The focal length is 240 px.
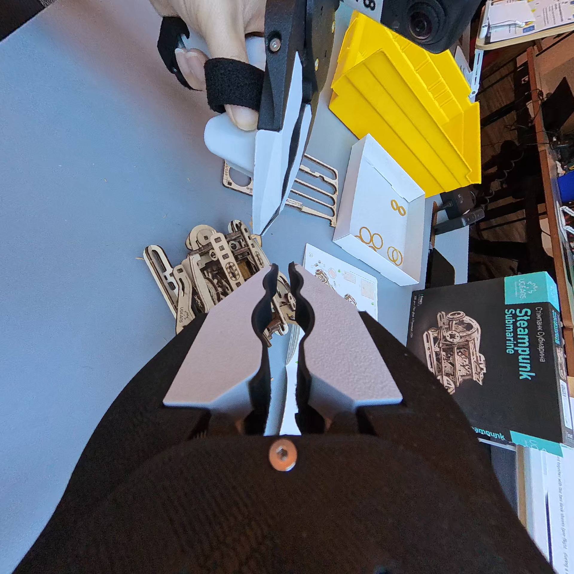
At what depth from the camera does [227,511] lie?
0.043 m

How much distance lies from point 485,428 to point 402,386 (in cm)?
32.1

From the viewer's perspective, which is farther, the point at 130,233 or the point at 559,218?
the point at 559,218

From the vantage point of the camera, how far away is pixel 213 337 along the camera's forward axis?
84 mm

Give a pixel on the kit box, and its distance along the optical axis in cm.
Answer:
[484,351], 31.0 cm

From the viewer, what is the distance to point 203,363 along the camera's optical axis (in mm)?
75

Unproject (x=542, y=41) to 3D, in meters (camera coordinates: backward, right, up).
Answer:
(-2.918, 3.096, 2.972)

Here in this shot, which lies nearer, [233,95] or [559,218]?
[233,95]

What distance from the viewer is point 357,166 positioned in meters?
0.354

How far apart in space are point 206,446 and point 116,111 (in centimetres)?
28.1

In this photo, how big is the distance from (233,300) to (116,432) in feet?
0.184

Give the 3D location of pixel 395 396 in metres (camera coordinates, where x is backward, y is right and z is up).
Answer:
(-0.065, 0.029, -0.030)

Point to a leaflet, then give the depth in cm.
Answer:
(341, 279), 33.5 cm

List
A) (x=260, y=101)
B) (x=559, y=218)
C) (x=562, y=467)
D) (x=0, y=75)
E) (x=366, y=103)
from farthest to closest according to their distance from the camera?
(x=559, y=218), (x=366, y=103), (x=562, y=467), (x=0, y=75), (x=260, y=101)

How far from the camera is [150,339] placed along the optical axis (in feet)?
0.661

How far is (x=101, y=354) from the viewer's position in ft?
0.599

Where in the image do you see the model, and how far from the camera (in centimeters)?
[217,270], 17.8 centimeters

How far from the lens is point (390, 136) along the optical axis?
1.271 ft

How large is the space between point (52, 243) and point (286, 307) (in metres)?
0.178

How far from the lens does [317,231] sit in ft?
1.073
